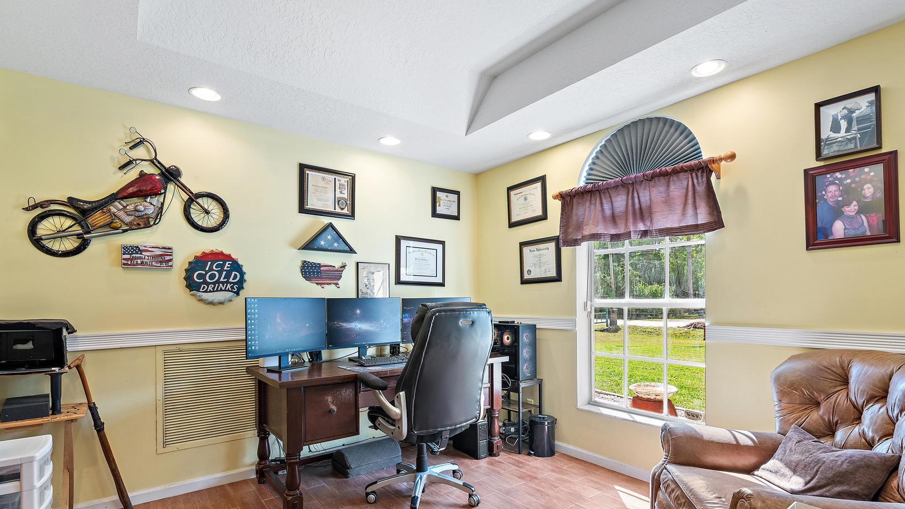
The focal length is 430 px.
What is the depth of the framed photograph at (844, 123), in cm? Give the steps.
Edges: (878, 86), (815, 159)
Physical span: about 46.3 cm
Span in the image = sqrt((878 - 815)^2 + (159 - 86)^2) = 96 px
Depth = focal length * physical span / span in the image = 430 * 46.3 / 96 = 207.4 cm
